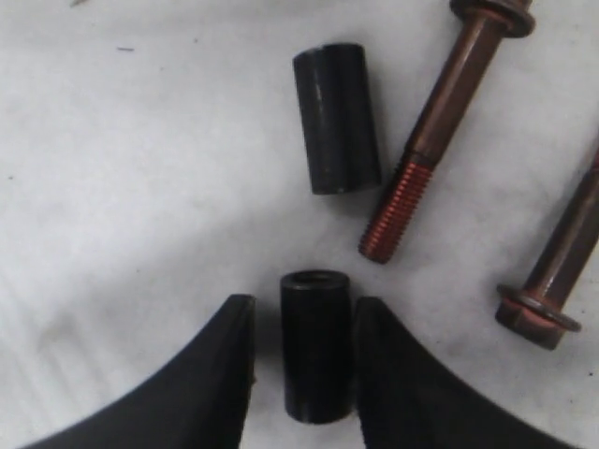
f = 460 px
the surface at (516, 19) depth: 11 cm
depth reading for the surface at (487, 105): 12 cm
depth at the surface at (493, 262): 12 cm
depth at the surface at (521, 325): 11 cm
